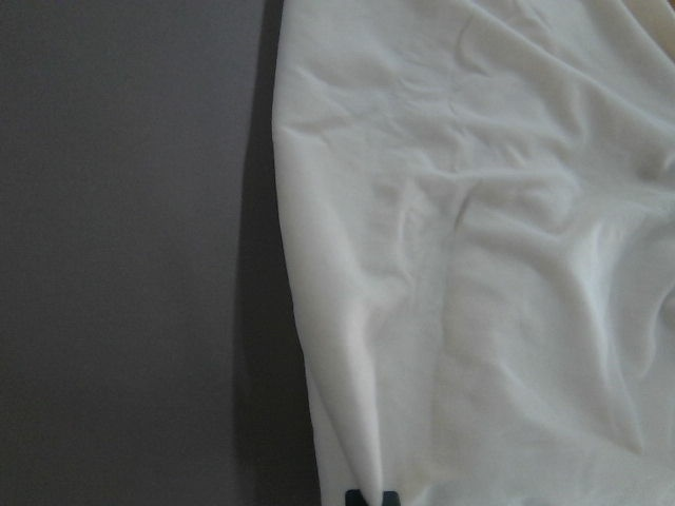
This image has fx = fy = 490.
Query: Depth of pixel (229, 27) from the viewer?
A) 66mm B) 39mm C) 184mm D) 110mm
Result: C)
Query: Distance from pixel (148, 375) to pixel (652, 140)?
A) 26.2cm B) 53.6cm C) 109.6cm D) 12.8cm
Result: A)
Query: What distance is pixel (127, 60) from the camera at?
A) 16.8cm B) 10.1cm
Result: A)
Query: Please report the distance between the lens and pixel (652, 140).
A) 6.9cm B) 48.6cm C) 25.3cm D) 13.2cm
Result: C)
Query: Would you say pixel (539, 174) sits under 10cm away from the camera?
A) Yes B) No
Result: B)
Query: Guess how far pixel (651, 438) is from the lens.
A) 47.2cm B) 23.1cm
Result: B)
